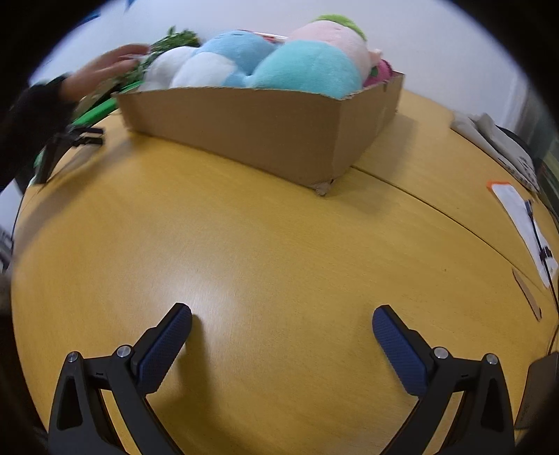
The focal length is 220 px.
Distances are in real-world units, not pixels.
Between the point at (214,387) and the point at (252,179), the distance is 16.3 cm.
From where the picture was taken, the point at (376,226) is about 15.3 cm away.
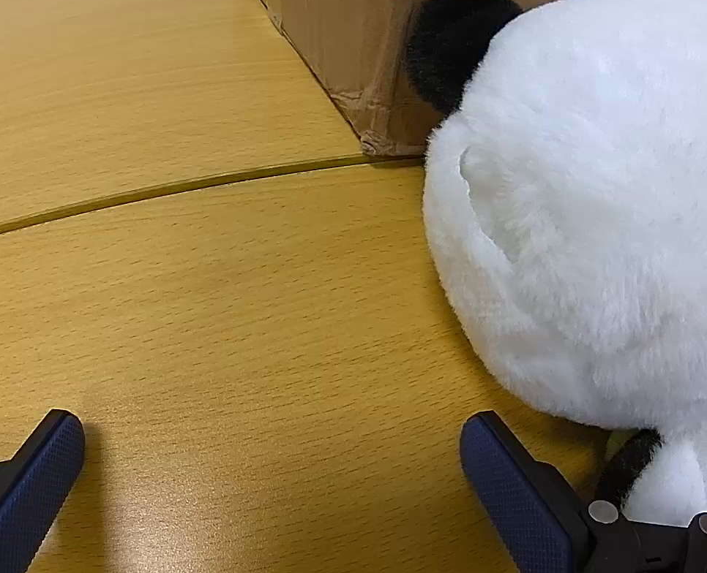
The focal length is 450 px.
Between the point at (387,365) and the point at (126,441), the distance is 7.9 cm.
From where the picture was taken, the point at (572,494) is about 7.4 cm away.
